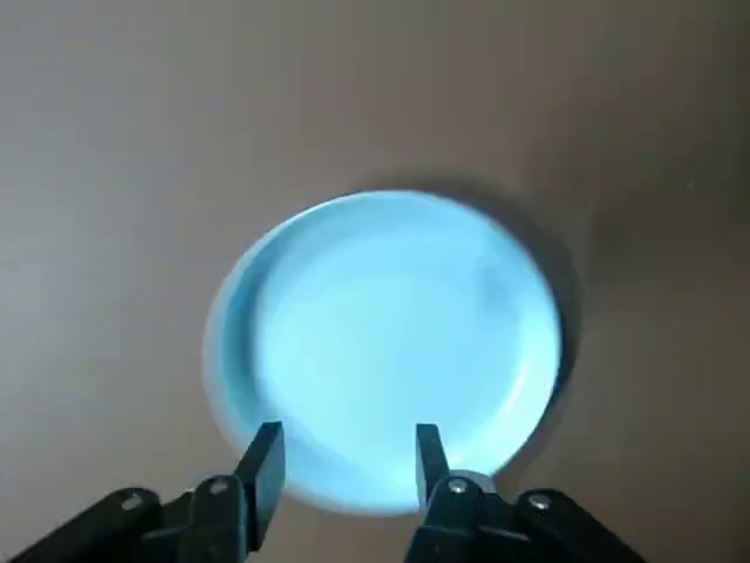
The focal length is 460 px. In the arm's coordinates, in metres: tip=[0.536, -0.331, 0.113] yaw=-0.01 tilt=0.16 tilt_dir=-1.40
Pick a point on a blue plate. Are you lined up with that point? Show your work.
Blue plate: at (389, 311)
Spot straight below the gripper: (356, 330)
Offset right in the picture ≈ 0.019 m
Offset up in the picture ≈ 0.011 m
Picture right, in the arm's axes = (cos(yaw), sin(yaw)) = (cos(-0.01), sin(-0.01)) = (1.000, -0.010)
Picture up, in the arm's axes = (-sin(yaw), cos(yaw)) = (0.010, 1.000)
Move = offset right · picture right + offset up · picture up = 0.019 · (1.000, -0.010) + 0.011 · (0.010, 1.000) = (0.019, 0.011) m
New position = tip + move = (0.536, -0.331) + (0.019, 0.011) = (0.555, -0.320) m
Distance to move = √(0.019² + 0.011²) = 0.022 m
Lined up (within 0.02 m)? 0.022 ≥ 0.02, so no
